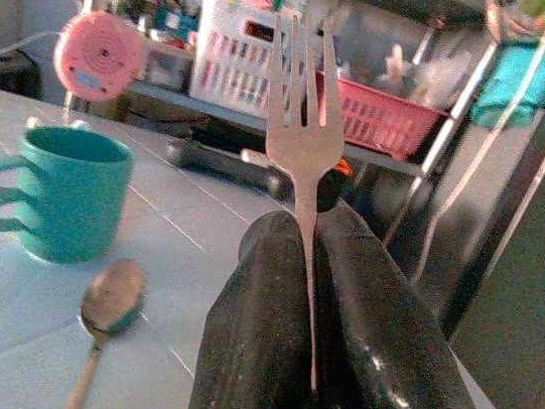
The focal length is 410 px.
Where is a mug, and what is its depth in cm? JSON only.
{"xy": [74, 171], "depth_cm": 27.8}
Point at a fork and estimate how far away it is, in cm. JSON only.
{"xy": [304, 149], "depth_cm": 11.4}
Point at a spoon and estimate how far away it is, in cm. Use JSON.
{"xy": [112, 302], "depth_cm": 27.2}
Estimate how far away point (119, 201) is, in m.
0.315
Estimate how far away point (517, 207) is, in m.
0.685
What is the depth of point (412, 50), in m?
1.113
